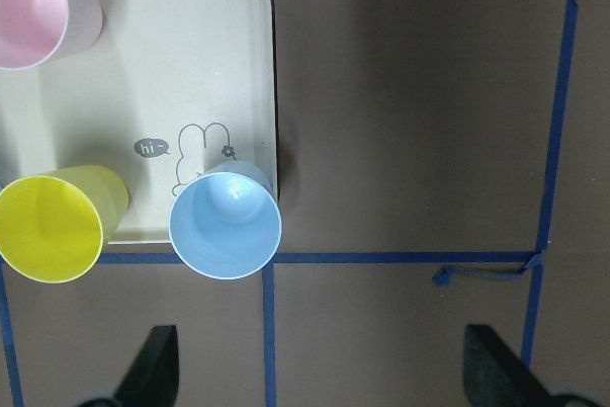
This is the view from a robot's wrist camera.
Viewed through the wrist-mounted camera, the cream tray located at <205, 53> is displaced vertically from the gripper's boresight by 12.2 centimeters up.
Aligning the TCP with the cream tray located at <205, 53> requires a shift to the left.
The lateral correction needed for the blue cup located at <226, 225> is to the left.
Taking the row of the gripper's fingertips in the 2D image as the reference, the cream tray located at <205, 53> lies above it.
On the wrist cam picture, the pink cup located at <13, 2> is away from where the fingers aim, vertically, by 15.4 centimeters up.
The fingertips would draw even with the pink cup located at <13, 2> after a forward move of 19.1 centimeters.
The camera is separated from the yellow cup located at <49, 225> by 35.9 centimeters.
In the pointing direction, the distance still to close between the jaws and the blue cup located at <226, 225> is 23.1 centimeters.
